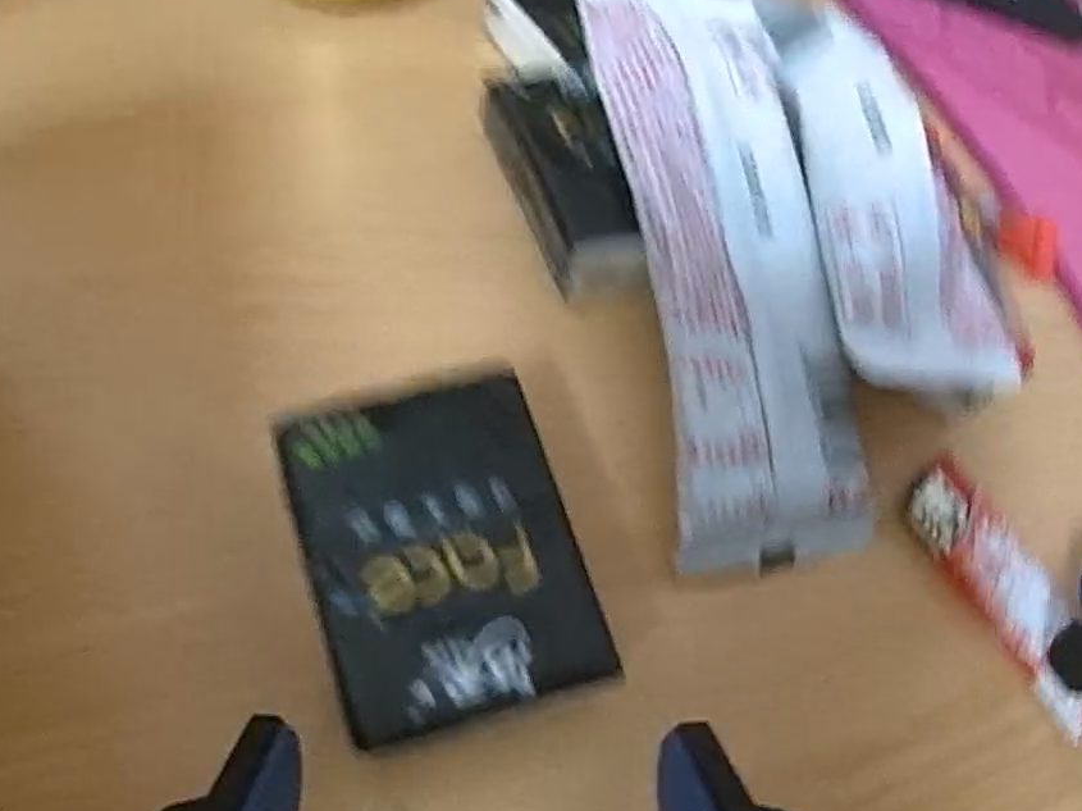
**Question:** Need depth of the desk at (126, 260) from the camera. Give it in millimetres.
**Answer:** 164 millimetres

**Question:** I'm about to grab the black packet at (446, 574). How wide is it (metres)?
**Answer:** 0.045 metres

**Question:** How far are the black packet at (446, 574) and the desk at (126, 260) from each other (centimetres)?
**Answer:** 10.9 centimetres

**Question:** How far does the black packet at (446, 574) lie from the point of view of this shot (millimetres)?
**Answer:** 131 millimetres

